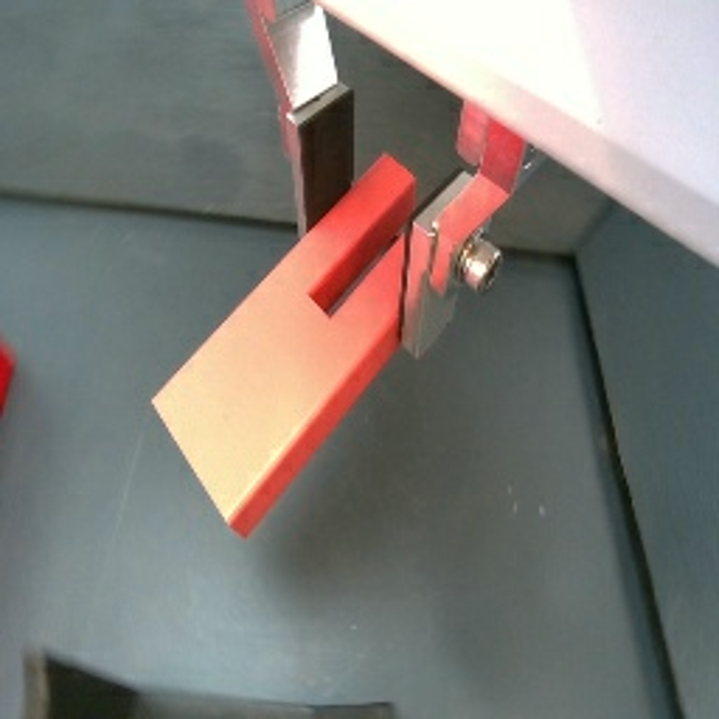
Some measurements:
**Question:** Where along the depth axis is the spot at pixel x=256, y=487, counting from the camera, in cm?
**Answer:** The spot at pixel x=256, y=487 sits about 12 centimetres away.

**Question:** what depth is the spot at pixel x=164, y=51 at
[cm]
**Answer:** 27 centimetres or so.

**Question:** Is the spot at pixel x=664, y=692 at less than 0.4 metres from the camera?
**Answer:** Yes

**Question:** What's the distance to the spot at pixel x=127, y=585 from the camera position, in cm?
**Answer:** About 20 centimetres.

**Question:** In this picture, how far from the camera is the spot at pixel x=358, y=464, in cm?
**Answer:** That's 23 centimetres.

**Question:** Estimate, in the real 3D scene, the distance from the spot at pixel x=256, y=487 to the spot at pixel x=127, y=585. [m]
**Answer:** My estimate is 0.12 metres.

